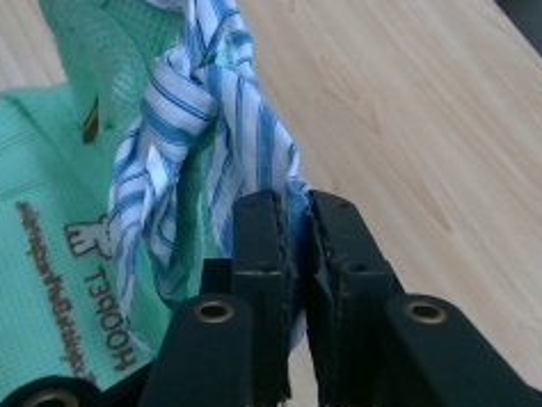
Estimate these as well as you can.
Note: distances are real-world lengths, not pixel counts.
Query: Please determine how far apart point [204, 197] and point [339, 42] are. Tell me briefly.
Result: Around 254 mm, point to point.
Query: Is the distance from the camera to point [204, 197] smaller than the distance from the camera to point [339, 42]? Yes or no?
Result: yes
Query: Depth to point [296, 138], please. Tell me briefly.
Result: Roughly 284 mm from the viewpoint.
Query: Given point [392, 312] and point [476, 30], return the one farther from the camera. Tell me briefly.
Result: Looks like point [476, 30].
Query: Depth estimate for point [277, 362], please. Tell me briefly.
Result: About 76 mm from the camera.
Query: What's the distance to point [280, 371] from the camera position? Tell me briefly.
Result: Maybe 76 mm.
